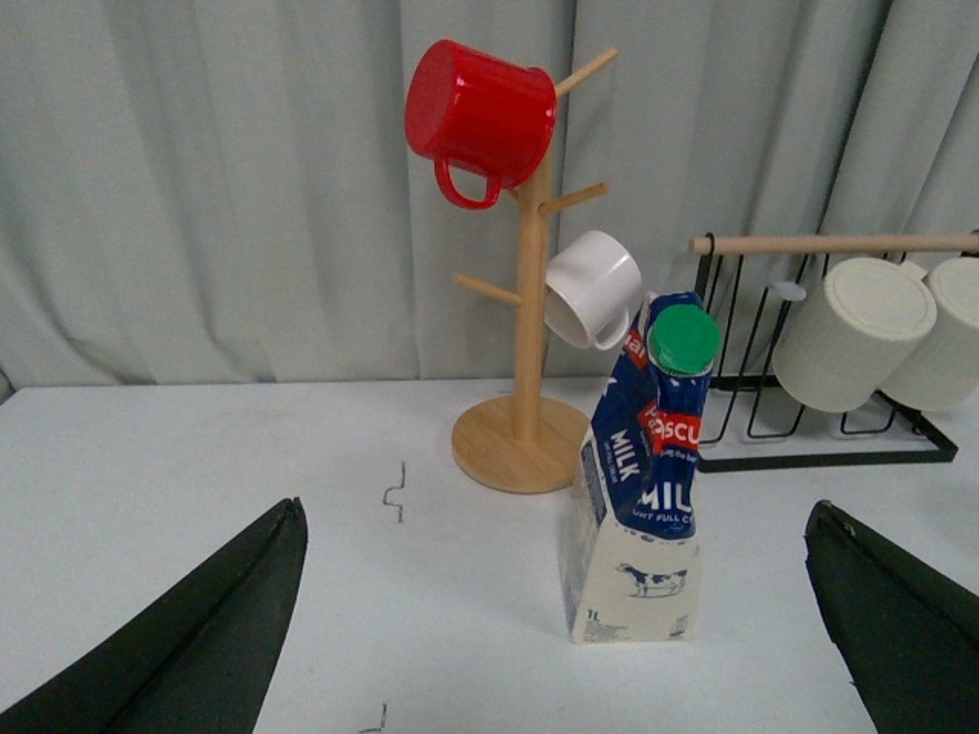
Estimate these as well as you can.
[INFO] the milk at 643,482 side relative to gripper (left/right): right
[INFO] TCP advance needed to reach the milk at 643,482: 14.9 centimetres
